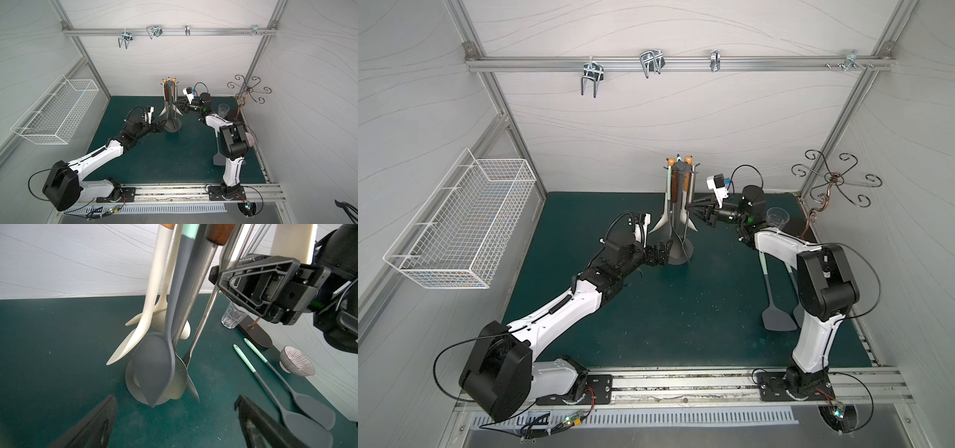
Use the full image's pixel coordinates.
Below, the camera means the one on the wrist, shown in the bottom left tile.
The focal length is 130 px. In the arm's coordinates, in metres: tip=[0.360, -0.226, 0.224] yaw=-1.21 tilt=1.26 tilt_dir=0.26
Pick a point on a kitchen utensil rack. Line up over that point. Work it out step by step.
Kitchen utensil rack: at (129, 379)
Spot straight below the gripper: (145, 439)
Offset right in the image ≈ -0.055 m
Offset up in the image ≈ 0.100 m
Image right, in the arm's axes = (cos(yaw), sin(yaw)) = (cos(-1.21), sin(-1.21)) = (0.353, -0.936)
Image up, in the arm's axes = (-sin(yaw), cos(yaw)) = (0.936, 0.353)
Move = offset right × image right + offset up × image up = -0.055 × (0.353, -0.936) + 0.100 × (0.936, 0.353) = (0.074, 0.087) m
Goal = tip + move = (0.360, -0.226) + (0.074, 0.087) = (0.434, -0.139) m
Distance to move = √(0.074² + 0.087²) = 0.114 m
Lined up already (within 0.02 m)? 0.114 ≥ 0.02, so no
